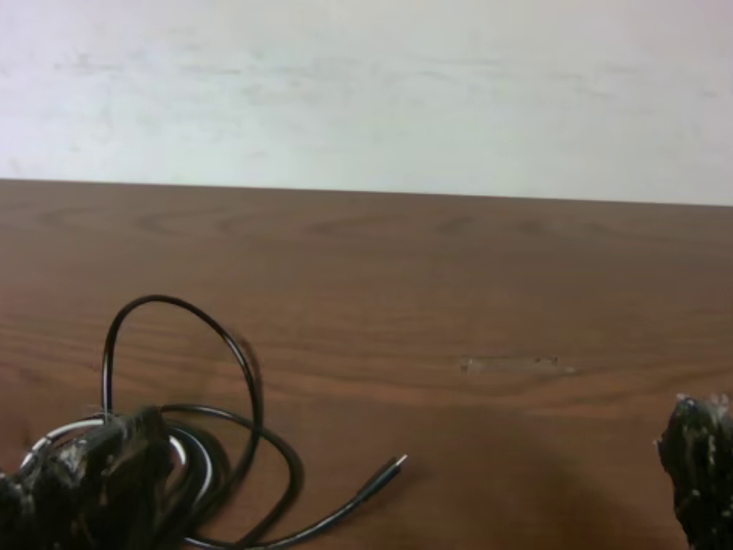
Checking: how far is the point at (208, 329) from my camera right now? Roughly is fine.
approx. 40 cm

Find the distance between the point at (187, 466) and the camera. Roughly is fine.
approx. 28 cm

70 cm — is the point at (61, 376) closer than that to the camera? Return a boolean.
true

